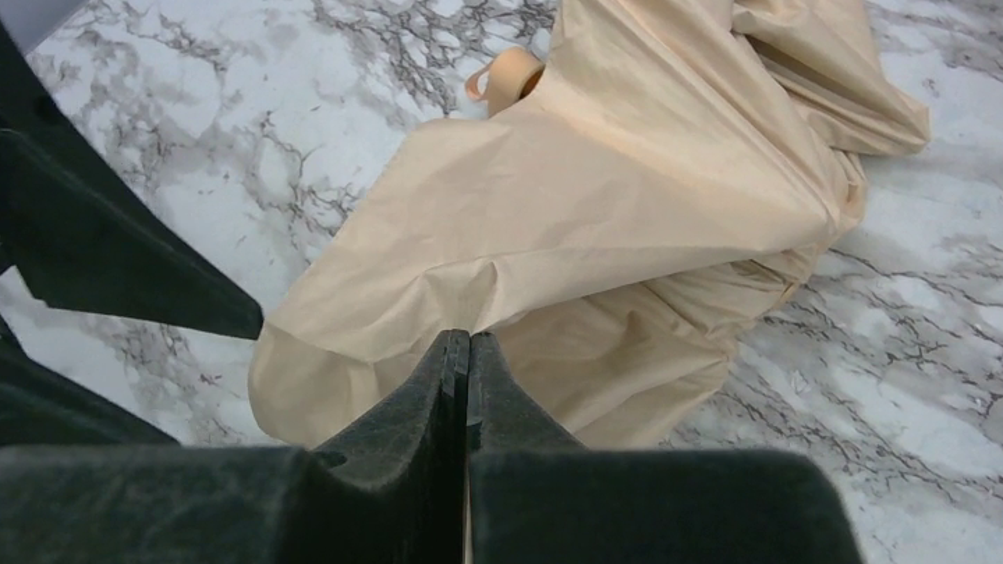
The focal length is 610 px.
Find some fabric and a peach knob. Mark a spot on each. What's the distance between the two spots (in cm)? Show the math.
Fabric: at (651, 167), depth ~ 20.9 cm
Peach knob: at (510, 71), depth ~ 30.4 cm
Difference across the image ~ 7.9 cm
Depth difference = 30.4 - 20.9 = 9.5 cm
Total distance = sqrt(difference across the image**2 + depth difference**2) = sqrt(7.9**2 + 9.5**2) = 12.4 cm
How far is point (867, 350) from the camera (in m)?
0.280
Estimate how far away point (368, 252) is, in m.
0.178
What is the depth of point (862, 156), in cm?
31.6
